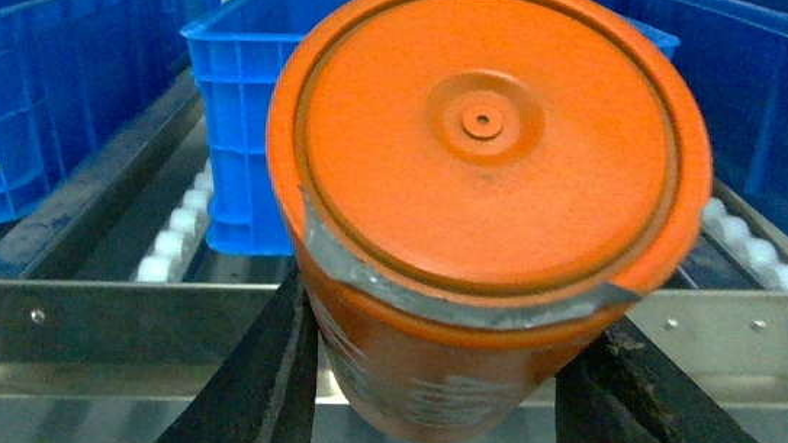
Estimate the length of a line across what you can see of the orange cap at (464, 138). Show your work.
True span ≈ 4.8 cm
Endpoints: (269, 138), (706, 138)
Span in pixels = 706 − 269 = 437 px
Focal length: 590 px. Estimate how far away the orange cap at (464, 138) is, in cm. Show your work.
Distance from the camera = focal length × true span ÷ span in pixels = 590 × 4.8 ÷ 437 = 6.5 cm
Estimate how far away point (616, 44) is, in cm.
6.8
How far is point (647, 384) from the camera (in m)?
0.070
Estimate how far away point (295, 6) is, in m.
0.759
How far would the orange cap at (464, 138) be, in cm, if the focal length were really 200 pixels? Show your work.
Distance from the camera = focal length × true span ÷ span in pixels = 200 × 4.8 ÷ 437 = 2.2 cm
